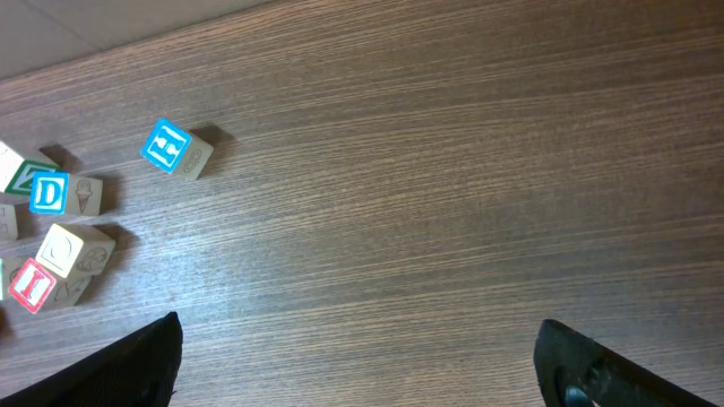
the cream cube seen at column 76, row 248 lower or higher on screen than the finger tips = higher
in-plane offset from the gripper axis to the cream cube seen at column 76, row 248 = 198 millimetres to the left, 64 millimetres down
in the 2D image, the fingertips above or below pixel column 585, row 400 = above
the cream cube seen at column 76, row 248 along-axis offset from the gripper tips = 144 millimetres
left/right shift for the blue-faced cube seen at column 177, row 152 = 125 millimetres to the left
